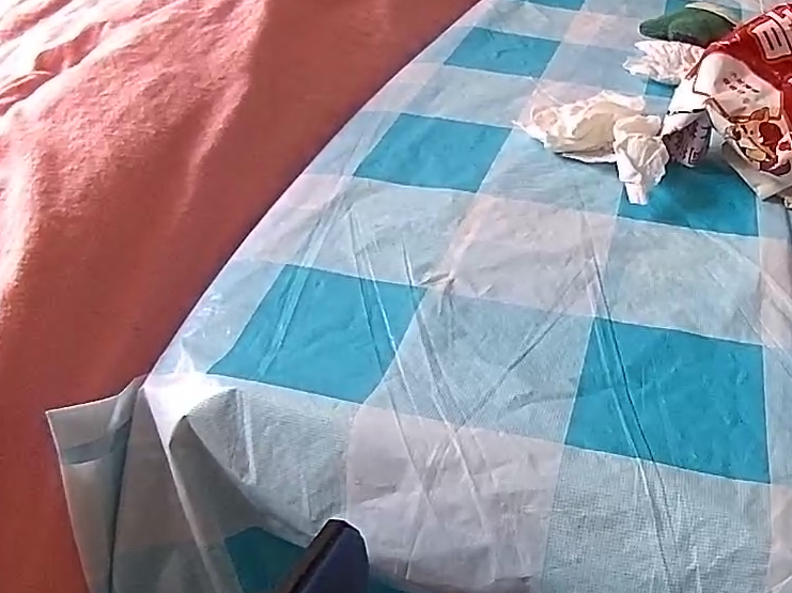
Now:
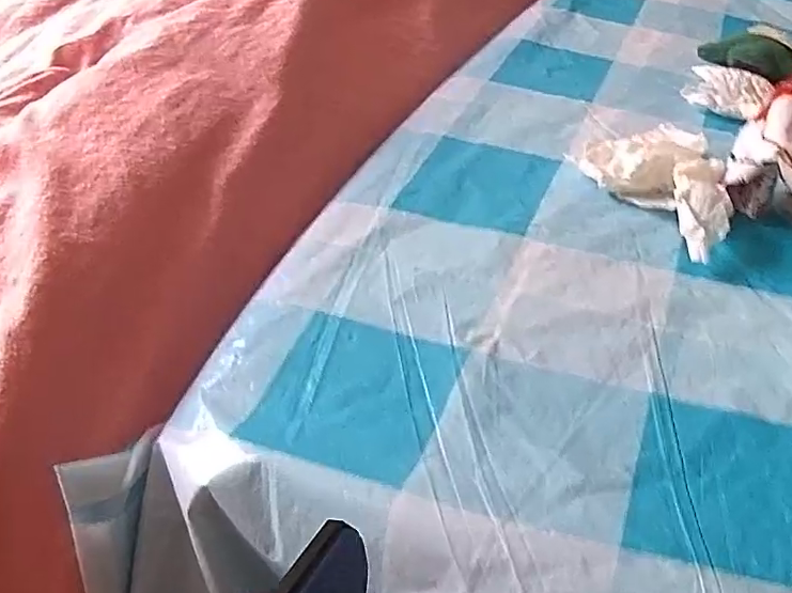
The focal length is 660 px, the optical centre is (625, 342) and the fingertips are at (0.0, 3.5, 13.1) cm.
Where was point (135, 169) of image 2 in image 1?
[118, 151]
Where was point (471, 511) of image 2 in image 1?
[427, 418]
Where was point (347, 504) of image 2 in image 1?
[315, 421]
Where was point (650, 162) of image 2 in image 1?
[590, 120]
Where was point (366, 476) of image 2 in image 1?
[331, 395]
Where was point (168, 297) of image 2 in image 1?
[150, 262]
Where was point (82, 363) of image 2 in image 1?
[72, 322]
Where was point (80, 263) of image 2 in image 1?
[69, 234]
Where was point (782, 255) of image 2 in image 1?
[719, 198]
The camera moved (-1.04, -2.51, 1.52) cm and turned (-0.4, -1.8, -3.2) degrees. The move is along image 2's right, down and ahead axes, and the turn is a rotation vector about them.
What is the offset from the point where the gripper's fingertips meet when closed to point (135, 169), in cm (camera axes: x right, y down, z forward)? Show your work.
Match in image 1: (118, 151)
Lens distortion: too large to triangulate
Depth ≈ 18.8 cm
Right of the camera ≈ -18.2 cm
Down from the camera ≈ -6.4 cm
From the fingertips = (right, down, depth) - fingertips = (-18.2, -6.4, 18.8) - (0.0, 3.5, 13.1) = (-18.2, -9.9, 5.7) cm
If I closed now, would that point be between the fingertips? no
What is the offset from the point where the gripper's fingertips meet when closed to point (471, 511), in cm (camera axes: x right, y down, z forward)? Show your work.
Match in image 1: (427, 418)
Lens distortion: small
With the camera's turn undone = (427, 418) rotated by (0.4, 1.8, 3.2) degrees = (446, 402)
Shift in y = 402 - 511 = -109 px
Pixels from centre = 402 - 342 = 60 px
Depth = (focal length × move down - pixels from centre × move ahead) / shift = (660 × (-2.51) - 60 × 1.52) / (-109) = (-1656.6 - 91.2) / (-109) = -1747.8 / (-109) = 16.0 cm
Right of the camera ≈ -3.9 cm
Down from the camera ≈ 4.3 cm
From the fingertips = (right, down, depth) - fingertips = (-3.9, 4.3, 16.0) - (0.0, 3.5, 13.1) = (-3.9, 0.8, 2.9) cm
If I closed now, would that point be between the fingertips? no
